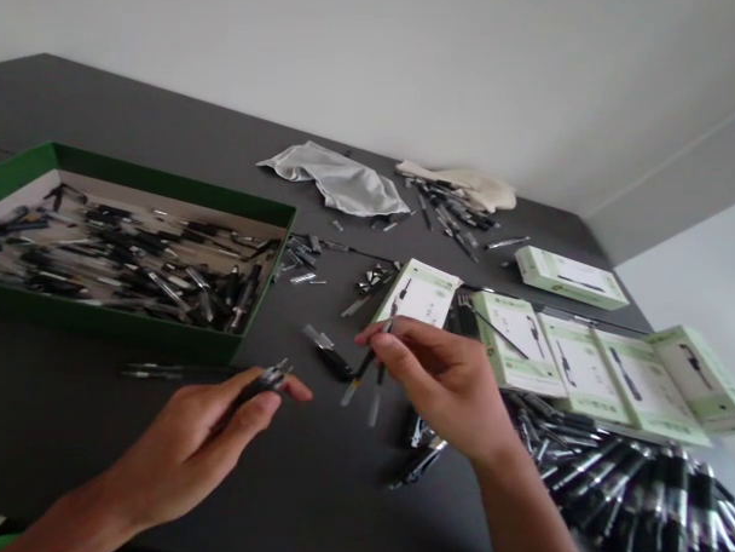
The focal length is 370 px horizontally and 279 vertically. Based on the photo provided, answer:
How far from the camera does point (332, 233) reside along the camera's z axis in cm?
53.1

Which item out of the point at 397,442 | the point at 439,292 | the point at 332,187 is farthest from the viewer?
the point at 332,187

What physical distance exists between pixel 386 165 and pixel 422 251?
1.027 feet

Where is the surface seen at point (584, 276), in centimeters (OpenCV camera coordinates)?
(32.7, -0.3, 62.8)

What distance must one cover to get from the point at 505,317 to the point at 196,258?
38.9 centimetres

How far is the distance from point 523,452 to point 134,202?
0.502 m

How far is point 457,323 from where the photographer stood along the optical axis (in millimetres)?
502

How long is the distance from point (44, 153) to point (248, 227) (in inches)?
9.82

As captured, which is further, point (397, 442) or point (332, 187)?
point (332, 187)

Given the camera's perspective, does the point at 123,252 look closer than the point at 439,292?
Yes

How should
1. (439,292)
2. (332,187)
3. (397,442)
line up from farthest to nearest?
(332,187) → (439,292) → (397,442)

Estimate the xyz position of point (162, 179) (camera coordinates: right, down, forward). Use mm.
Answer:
(-232, -144, 385)

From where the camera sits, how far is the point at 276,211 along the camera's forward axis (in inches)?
16.55

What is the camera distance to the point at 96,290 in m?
0.329

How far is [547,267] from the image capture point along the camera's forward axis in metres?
0.604

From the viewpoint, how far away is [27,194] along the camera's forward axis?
0.358m

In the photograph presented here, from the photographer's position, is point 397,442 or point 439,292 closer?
point 397,442

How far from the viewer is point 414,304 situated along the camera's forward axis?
0.457m

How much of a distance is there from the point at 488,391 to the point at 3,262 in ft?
1.466

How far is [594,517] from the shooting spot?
1.208 ft

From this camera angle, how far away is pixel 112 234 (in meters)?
0.381

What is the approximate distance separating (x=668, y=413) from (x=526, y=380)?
0.555 feet

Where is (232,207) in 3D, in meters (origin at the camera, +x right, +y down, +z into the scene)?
(-0.155, -0.105, 0.408)
